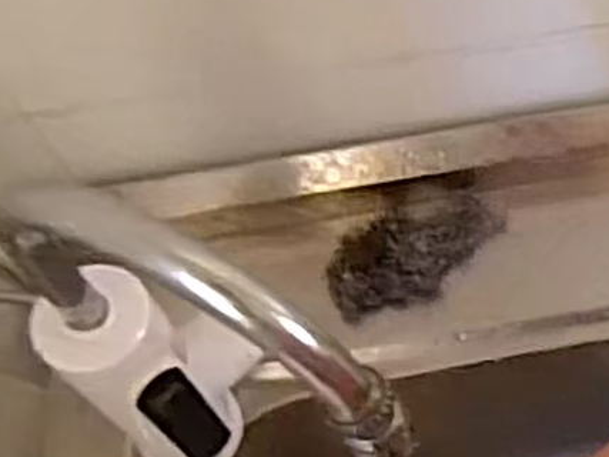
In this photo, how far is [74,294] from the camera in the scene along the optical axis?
19.23 inches

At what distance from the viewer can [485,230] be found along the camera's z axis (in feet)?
2.17

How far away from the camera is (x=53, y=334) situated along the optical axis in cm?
49.4

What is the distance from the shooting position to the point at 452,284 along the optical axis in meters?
0.66

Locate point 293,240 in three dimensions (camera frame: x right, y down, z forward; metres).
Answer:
(-0.005, 0.008, 0.695)

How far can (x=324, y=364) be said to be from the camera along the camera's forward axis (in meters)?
0.36

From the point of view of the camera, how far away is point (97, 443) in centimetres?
64.8

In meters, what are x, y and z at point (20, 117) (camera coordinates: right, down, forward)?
(-0.155, -0.063, 0.669)

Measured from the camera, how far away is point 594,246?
25.64 inches

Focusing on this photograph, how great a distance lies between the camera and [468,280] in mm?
662

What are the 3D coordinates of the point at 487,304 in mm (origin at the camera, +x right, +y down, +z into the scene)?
(113, 47, 661)

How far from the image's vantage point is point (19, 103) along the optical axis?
0.66 m
